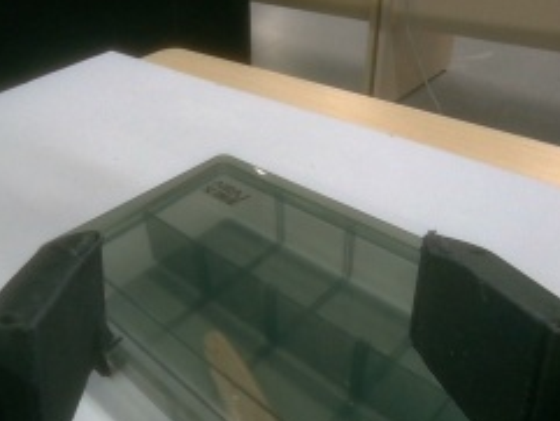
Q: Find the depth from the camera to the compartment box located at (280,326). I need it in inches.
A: roughly 9.3 in
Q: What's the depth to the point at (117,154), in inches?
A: roughly 16.2 in
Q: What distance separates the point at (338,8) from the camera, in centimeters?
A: roughly 180.3 cm
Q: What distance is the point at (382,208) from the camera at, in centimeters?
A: roughly 35.0 cm
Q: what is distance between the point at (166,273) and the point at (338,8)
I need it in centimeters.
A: roughly 170.1 cm
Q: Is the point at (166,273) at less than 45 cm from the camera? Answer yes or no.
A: yes
